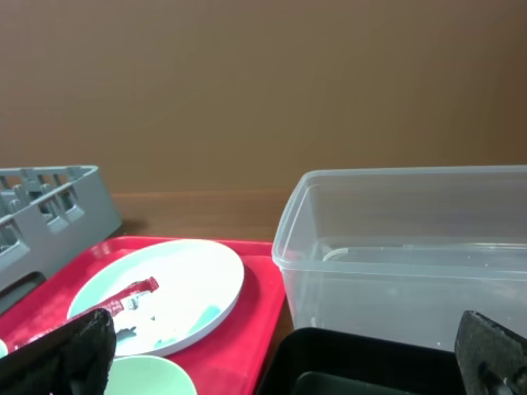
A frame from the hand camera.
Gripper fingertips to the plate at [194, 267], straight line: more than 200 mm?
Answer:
Yes
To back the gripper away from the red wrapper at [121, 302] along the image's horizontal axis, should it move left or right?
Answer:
Right
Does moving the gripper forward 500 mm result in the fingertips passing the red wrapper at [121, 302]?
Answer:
Yes
